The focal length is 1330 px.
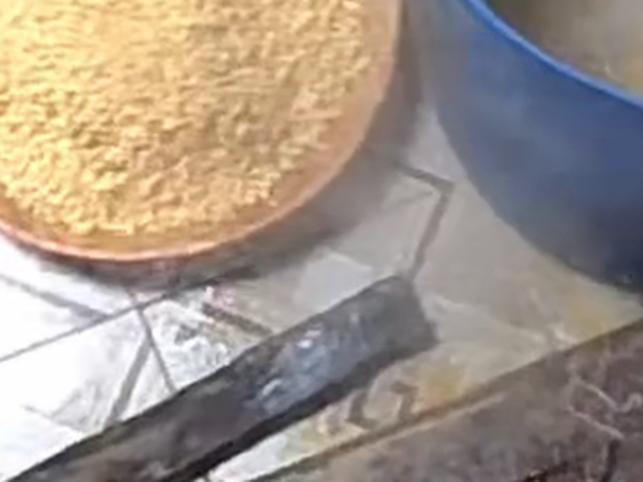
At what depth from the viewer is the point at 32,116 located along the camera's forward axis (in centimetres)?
145.8

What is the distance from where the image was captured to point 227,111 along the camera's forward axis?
144.6 centimetres

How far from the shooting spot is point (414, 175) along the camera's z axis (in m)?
1.46

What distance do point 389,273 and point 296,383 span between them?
0.510 feet

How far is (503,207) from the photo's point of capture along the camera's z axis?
1.39 m

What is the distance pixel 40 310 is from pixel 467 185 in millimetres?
486

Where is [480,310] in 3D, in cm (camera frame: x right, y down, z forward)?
(17.6, 7.7, 147.4)

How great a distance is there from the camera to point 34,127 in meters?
1.46

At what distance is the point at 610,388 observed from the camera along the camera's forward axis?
4.162 feet

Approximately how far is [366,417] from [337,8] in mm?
461

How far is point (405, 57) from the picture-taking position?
1.46 m

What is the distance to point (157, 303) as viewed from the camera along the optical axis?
1496mm

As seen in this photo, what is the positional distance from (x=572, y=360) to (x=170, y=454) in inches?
17.17

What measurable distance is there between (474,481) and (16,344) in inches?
20.94

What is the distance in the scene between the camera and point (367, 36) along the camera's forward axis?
4.994ft

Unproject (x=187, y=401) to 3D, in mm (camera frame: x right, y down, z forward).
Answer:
(-140, 170, 1427)

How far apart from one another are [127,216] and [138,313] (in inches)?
4.25

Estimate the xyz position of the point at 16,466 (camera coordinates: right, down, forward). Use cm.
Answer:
(-32.1, 24.1, 145.4)
